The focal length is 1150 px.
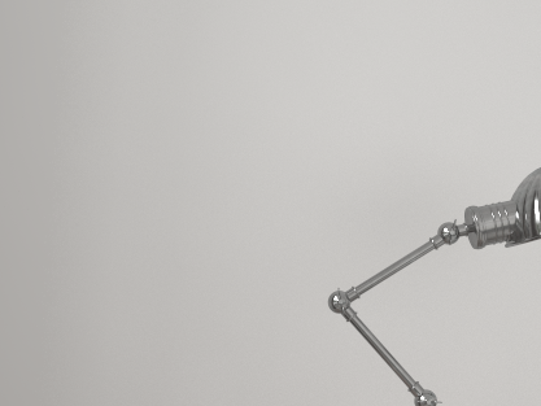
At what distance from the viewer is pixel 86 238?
215 cm

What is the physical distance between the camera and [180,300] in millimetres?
2168

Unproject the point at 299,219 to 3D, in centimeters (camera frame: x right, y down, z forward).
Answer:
(6, 3, 221)

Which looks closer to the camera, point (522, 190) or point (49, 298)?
point (522, 190)

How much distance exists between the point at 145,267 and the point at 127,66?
1.24ft

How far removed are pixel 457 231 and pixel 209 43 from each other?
0.71 metres

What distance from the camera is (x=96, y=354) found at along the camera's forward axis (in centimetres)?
214

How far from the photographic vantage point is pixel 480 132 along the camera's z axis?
2.28 m

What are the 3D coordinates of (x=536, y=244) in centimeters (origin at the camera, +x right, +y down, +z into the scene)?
(54, 8, 228)

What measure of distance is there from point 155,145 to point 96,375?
44 centimetres

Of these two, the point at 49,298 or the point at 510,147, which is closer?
the point at 49,298

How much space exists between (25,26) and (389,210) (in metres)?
0.76

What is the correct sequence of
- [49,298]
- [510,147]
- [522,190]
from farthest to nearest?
[510,147] → [49,298] → [522,190]

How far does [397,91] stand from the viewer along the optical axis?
226 cm

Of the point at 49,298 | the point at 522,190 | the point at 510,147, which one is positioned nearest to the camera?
the point at 522,190

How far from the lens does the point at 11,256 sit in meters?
2.13

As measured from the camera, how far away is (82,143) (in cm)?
217

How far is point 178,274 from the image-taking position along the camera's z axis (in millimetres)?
2171

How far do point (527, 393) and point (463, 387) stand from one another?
0.44 ft

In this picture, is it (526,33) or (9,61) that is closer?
(9,61)

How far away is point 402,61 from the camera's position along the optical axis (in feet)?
7.46

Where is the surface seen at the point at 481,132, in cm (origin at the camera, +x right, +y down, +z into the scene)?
(42, -14, 228)

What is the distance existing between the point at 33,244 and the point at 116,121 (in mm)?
272
